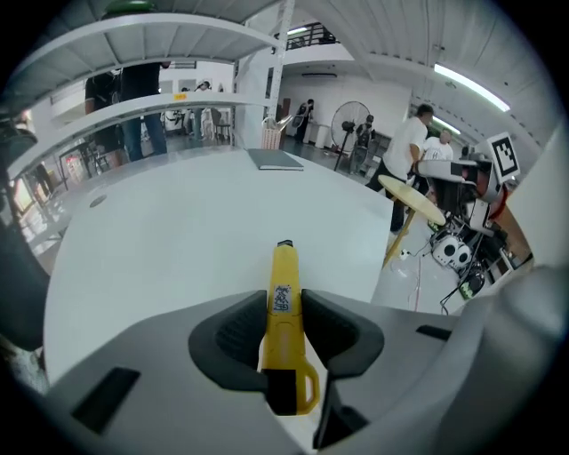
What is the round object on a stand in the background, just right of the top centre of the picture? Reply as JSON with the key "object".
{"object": "fan"}
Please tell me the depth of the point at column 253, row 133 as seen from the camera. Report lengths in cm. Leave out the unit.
105.9
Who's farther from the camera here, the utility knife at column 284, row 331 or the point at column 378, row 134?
point at column 378, row 134
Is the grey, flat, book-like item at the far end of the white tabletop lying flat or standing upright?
Lying flat
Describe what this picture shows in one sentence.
A wide-angle wrist-camera view shows a gripper's dark fingers around a yellow utility knife over a white tabletop, with white shelving, people and equipment in a large workshop-like room behind.
